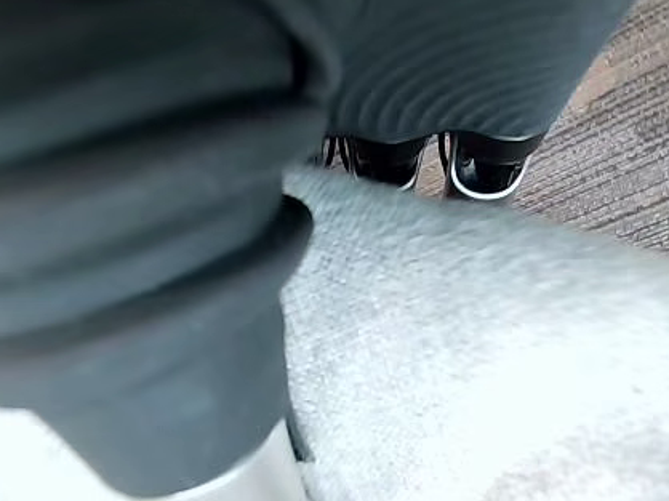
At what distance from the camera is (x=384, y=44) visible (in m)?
0.077

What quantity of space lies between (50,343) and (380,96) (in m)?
0.066

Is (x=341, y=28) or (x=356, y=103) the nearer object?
(x=341, y=28)

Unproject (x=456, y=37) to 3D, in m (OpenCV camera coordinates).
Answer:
(0.018, -0.031, 0.077)

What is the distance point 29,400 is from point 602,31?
0.319 ft

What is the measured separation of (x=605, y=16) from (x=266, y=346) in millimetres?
71

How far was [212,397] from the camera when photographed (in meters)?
0.063

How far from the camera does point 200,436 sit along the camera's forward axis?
0.064 meters

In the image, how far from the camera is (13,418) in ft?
0.337

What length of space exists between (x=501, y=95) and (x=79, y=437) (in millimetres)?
87

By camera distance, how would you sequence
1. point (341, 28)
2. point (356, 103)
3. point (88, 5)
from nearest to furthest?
1. point (88, 5)
2. point (341, 28)
3. point (356, 103)

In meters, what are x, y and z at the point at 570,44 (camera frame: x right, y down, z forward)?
(0.037, -0.032, 0.082)

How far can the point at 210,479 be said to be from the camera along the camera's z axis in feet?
0.224

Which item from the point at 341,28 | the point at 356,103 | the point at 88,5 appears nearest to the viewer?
the point at 88,5

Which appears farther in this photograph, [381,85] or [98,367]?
[381,85]

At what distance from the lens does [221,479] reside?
69mm

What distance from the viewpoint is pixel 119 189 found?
48mm

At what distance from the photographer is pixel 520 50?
0.081 metres

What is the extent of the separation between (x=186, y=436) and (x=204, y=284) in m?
0.023

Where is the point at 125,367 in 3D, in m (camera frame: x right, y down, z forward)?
(-0.024, 0.014, 0.055)

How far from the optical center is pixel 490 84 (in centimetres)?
8.8

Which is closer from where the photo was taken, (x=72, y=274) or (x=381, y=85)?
(x=72, y=274)
